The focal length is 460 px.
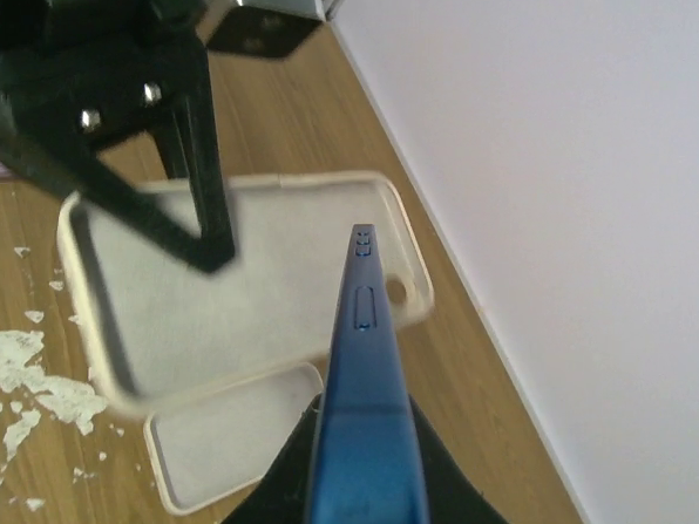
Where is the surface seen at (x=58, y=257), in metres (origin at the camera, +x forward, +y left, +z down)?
(0.355, 0.224, -0.004)

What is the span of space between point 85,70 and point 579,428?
600 mm

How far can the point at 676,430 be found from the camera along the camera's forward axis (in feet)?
1.529

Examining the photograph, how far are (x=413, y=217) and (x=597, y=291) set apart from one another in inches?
9.41

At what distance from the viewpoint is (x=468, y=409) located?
51.1cm

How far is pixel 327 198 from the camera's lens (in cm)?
20.6

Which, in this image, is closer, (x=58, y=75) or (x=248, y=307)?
(x=58, y=75)

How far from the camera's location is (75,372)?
32.7cm

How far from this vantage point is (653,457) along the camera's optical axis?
1.597 ft

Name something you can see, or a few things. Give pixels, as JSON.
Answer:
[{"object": "blue phone", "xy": [361, 376]}]

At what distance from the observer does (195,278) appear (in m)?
0.162

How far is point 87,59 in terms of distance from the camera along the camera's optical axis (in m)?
0.133

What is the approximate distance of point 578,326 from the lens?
0.527 metres

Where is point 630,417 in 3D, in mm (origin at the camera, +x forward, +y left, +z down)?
(498, -312, 174)

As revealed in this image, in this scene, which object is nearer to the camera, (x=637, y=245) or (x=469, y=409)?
(x=637, y=245)

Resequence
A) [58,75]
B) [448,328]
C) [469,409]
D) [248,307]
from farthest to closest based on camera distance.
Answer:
[448,328], [469,409], [248,307], [58,75]

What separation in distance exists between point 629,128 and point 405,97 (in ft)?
1.031

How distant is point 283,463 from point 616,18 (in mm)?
548
